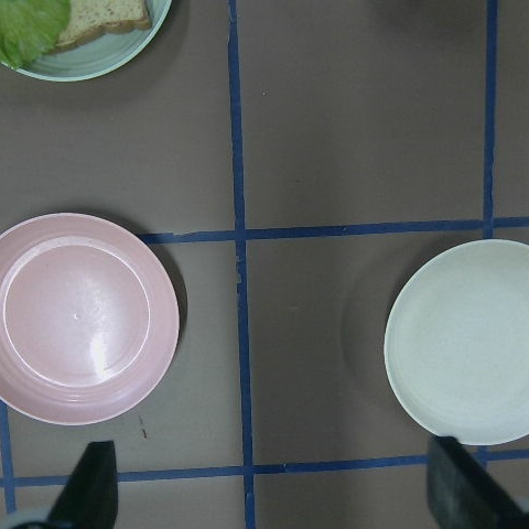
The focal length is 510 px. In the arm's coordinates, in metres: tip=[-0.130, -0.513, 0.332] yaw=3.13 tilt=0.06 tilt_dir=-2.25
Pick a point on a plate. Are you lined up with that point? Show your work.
Plate: at (69, 314)
Going straight down, the gripper lands at: (232, 300)
Gap right in the image ≈ -0.159 m
Gap up in the image ≈ -0.011 m
Image right, in the arm's axes = (cos(yaw), sin(yaw)) = (cos(3.13), sin(3.13)) = (-1.000, 0.012)
Image up, in the arm's axes = (-sin(yaw), cos(yaw)) = (-0.012, -1.000)
Move = gap right * image right + gap up * image up = -0.159 * (-1.000, 0.012) + (-0.011) * (-0.012, -1.000) = (0.159, 0.009) m
Goal = tip + move = (-0.130, -0.513) + (0.159, 0.009) = (0.029, -0.504) m
Distance to move = sqrt(0.159^2 + 0.009^2) = 0.159 m
Lined up (within 0.02 m)? 0.159 >= 0.02, so no
